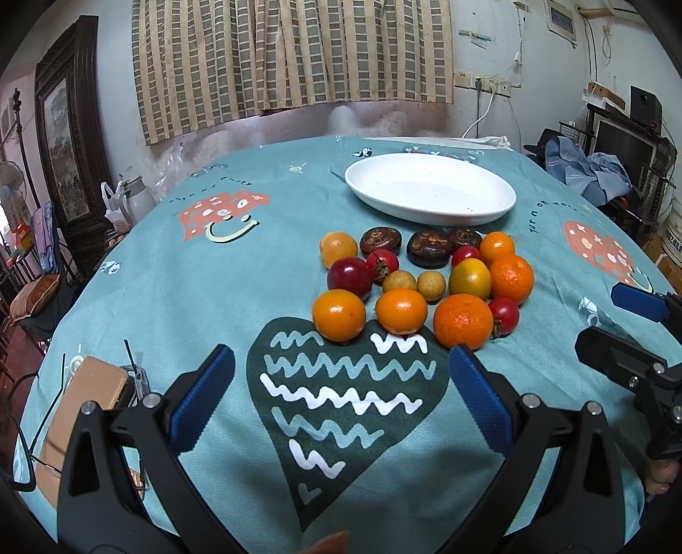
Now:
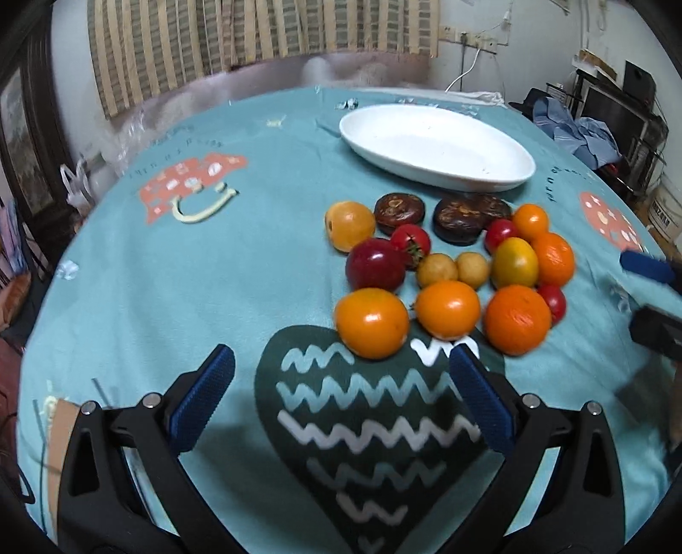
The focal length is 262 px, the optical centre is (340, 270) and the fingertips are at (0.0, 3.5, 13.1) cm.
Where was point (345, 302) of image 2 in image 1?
[319, 298]
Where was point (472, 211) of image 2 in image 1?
[440, 240]
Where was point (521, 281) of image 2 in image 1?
[469, 292]
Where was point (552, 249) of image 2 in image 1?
[508, 267]
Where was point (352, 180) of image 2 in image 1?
[351, 218]
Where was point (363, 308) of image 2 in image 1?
[330, 302]
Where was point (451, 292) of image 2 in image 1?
[402, 297]
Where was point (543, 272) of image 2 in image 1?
[497, 286]
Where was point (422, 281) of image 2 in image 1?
[384, 291]
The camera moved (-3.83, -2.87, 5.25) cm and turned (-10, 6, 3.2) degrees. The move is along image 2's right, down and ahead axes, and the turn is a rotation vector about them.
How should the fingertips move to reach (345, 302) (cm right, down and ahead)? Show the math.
Match in image 1: (319, 298)
Lens distortion: small
Without the rotation = (319, 298) rotated by (10, -6, -3.2) degrees = (291, 254)
Shift in x = 291 − 345 = -54 px
Pixels from centre = 291 − 340 = -49 px
Depth = (focal length × move right − pixels from centre × move ahead) ÷ shift = (262 × (-3.83) − (-49) × 5.25) ÷ (-54) = (-1003.46 − (-257.25)) ÷ (-54) = -746.21 ÷ (-54) = 13.8 cm
Right of the camera = (x − centre x) × depth ÷ focal length = (345 − 340) × 13.8 ÷ 262 = 0.3 cm
Down from the camera = (y − centre y) × depth ÷ focal length = (302 − 270) × 13.8 ÷ 262 = 1.7 cm
Offset = (right, down, depth) − fingertips = (0.3, 1.7, 13.8) − (0.0, 3.5, 13.1) = (0.3, -1.8, 0.7) cm
Is that point where the fingertips would close? maybe
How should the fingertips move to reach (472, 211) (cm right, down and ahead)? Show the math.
Match in image 1: (440, 240)
Lens distortion: too large to triangulate
Estimated depth ≈ 19.3 cm
Right of the camera ≈ 10.9 cm
Down from the camera ≈ -4.9 cm
Offset = (right, down, depth) − fingertips = (10.9, -4.9, 19.3) − (0.0, 3.5, 13.1) = (10.9, -8.4, 6.2) cm
Is that point where the fingertips would close? no
